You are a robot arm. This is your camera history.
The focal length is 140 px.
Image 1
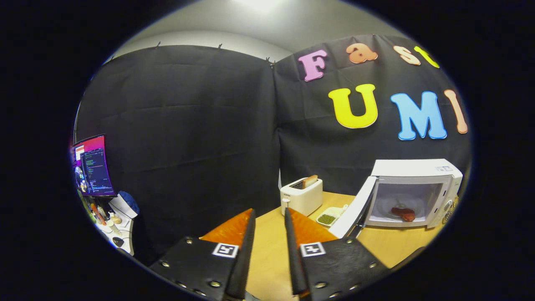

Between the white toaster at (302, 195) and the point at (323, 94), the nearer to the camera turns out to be the white toaster at (302, 195).
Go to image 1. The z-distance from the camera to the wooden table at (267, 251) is 33.7 cm.
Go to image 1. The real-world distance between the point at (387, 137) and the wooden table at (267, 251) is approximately 82.3 cm.
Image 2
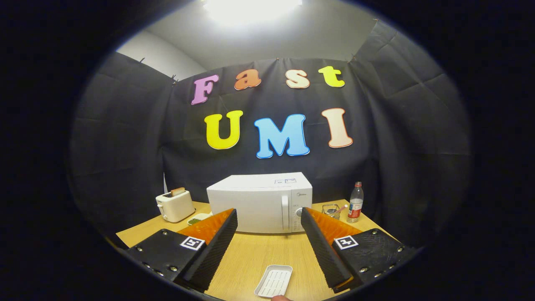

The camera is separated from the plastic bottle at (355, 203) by 45.2 cm.
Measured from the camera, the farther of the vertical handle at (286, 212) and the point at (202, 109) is the point at (202, 109).
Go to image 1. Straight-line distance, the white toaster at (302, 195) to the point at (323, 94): 75.5 cm.
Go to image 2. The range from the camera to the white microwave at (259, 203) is 44.8 cm.
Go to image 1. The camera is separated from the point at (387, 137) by 54.1 cm.
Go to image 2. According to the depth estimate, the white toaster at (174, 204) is 53.9 cm from the camera.
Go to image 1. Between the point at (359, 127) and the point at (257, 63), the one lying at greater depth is the point at (257, 63).
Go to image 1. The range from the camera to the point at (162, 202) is 56.3 cm.
